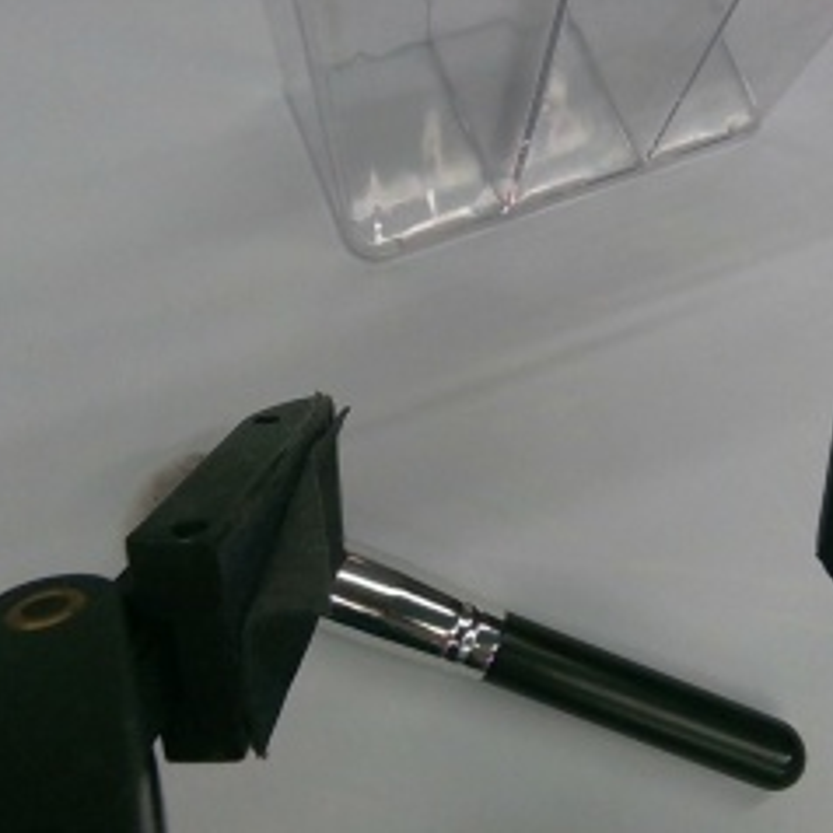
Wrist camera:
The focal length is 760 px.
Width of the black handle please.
That'd be about 1.4 cm.

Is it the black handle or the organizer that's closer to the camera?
The organizer, by the look of it.

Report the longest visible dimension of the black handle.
About 7.6 cm, I think.

